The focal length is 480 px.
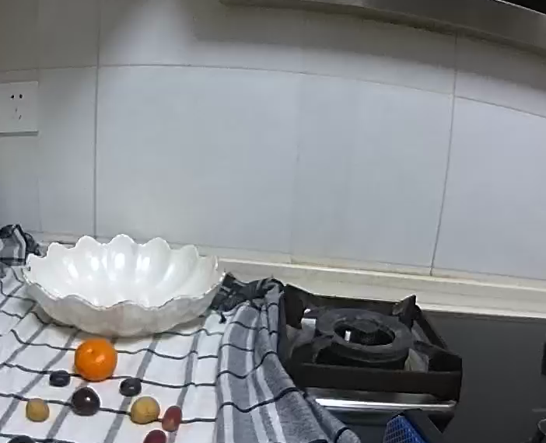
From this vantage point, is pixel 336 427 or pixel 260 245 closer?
pixel 336 427

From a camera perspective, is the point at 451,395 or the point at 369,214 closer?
the point at 451,395

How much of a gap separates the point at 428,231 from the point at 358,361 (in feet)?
1.20

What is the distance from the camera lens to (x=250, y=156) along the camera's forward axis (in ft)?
2.50

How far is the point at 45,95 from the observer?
726 mm

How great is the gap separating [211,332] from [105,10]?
537 mm

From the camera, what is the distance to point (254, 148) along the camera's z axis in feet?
2.49

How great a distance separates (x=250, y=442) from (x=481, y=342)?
424mm

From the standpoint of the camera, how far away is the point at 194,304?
56.6cm

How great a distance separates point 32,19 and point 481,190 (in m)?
0.82

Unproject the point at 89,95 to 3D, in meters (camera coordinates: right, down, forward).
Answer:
(-0.295, -0.213, 0.731)

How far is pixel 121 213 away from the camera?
2.550 ft

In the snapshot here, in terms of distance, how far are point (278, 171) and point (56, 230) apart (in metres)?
0.40

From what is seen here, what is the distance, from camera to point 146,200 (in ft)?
2.54

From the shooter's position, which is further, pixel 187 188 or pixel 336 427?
pixel 187 188

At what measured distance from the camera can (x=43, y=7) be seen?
27.25 inches

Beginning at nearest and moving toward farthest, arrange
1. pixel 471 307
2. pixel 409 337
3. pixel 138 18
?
pixel 409 337 → pixel 138 18 → pixel 471 307

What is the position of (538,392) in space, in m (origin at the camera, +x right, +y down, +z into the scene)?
(0.349, 0.202, 0.518)

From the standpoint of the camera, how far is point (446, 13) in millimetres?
625

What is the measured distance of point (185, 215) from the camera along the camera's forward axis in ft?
2.56

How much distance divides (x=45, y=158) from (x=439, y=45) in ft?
2.26

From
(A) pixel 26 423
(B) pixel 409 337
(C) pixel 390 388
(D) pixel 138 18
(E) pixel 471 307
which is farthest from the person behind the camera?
(E) pixel 471 307

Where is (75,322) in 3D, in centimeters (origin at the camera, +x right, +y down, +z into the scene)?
(-23.5, 11.9, 52.9)
